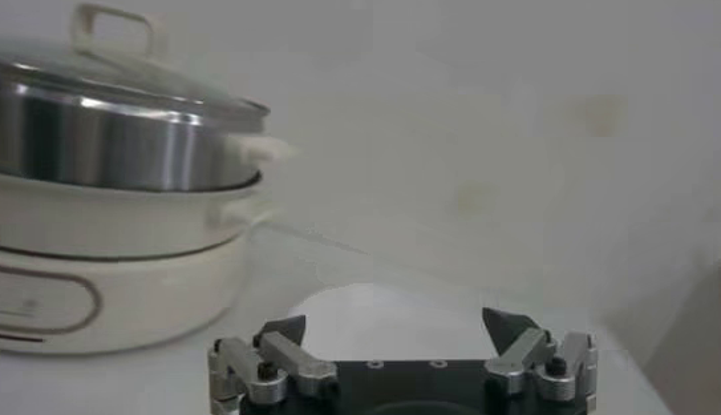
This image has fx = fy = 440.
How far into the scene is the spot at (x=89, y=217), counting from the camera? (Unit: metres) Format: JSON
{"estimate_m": 0.32}

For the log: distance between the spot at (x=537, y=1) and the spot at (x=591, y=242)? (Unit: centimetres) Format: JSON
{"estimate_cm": 38}

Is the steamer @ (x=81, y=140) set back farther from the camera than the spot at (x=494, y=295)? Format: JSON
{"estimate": false}

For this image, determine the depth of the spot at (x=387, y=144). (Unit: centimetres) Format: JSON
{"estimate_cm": 72}

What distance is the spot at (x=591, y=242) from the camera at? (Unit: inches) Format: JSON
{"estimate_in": 27}

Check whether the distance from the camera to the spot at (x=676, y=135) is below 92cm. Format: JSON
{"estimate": true}

